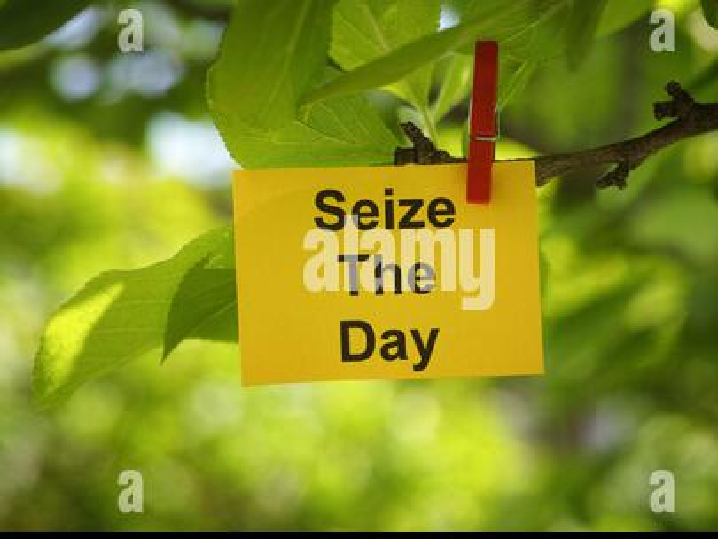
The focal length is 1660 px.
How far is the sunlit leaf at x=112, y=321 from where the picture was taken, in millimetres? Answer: The depth is 373 millimetres.
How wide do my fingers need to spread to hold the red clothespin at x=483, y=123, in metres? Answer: 0.006 metres, roughly.
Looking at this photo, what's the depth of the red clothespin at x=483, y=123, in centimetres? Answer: It's roughly 35.8 centimetres from the lens.
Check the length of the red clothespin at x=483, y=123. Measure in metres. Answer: It comes to about 0.035 metres.
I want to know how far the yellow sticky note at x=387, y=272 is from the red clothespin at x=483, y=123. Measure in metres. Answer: approx 0.039 metres
